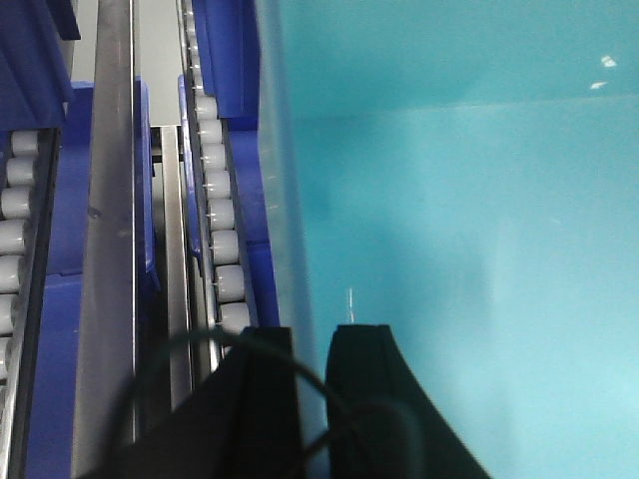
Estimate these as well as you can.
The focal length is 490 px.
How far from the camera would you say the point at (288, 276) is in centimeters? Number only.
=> 13.7
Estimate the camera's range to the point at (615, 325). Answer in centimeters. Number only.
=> 20.2
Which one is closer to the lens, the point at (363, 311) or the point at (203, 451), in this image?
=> point at (203, 451)
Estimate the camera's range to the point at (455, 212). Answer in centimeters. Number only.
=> 21.3
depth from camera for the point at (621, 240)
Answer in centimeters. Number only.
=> 20.9
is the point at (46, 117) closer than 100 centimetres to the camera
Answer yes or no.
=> yes
